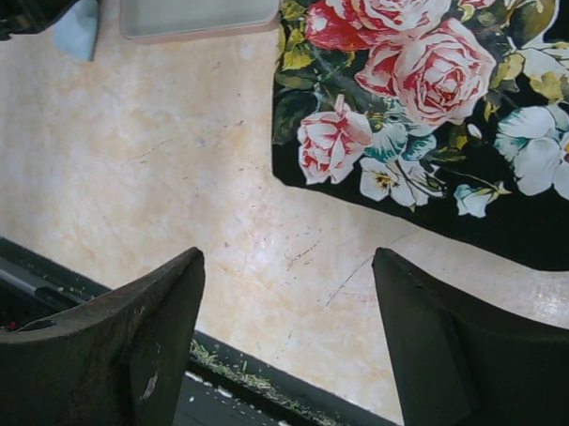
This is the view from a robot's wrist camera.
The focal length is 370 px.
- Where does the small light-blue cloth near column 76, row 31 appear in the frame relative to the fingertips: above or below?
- Above.
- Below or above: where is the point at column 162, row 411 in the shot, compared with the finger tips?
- Below.
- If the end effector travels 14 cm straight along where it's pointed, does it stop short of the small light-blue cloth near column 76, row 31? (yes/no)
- Yes.
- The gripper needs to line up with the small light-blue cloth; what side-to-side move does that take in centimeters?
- 21.7 cm to the left.
